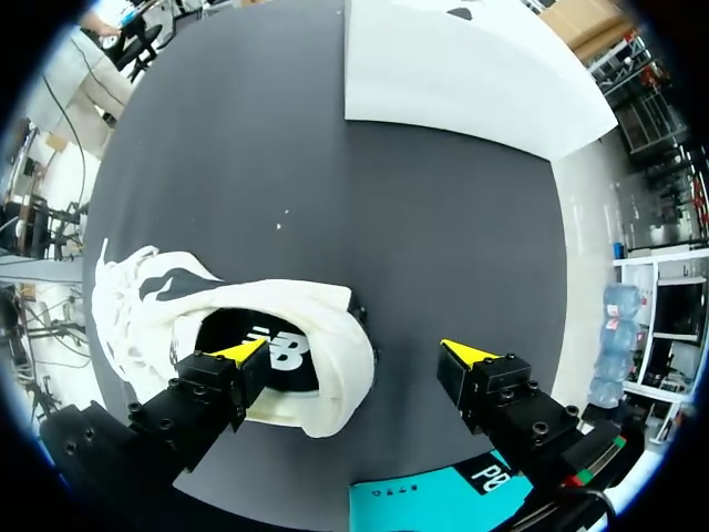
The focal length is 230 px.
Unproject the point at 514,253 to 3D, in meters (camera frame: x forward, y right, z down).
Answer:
(0.217, 0.175, -0.009)

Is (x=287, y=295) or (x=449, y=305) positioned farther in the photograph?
(x=449, y=305)

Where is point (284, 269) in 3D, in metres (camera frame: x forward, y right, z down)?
(0.193, -0.061, 0.007)

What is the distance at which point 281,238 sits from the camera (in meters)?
0.195

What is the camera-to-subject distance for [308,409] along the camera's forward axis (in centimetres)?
10.0

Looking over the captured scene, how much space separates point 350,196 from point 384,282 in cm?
8.1

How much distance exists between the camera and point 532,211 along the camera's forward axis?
0.737 feet

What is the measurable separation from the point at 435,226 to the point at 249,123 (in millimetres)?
219

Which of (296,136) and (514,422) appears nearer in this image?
(514,422)

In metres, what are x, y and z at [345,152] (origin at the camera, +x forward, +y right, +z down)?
(0.206, -0.011, -0.103)

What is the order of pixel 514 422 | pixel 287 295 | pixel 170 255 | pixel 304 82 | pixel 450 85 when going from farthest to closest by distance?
pixel 304 82
pixel 170 255
pixel 450 85
pixel 287 295
pixel 514 422

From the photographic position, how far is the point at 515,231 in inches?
8.63

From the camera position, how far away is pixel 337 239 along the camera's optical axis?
0.654ft

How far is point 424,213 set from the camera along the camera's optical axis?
0.209 m

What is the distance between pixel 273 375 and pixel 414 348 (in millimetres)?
125

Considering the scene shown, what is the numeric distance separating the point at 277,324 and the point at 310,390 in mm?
52

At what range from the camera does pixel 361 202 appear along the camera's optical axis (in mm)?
204

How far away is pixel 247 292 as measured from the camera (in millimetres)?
114

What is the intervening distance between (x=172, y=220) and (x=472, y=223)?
0.307 meters

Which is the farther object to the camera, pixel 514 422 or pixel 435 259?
pixel 435 259

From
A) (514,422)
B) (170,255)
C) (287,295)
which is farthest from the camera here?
(170,255)

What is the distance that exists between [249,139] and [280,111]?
0.148 feet

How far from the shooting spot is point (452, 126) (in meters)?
0.210
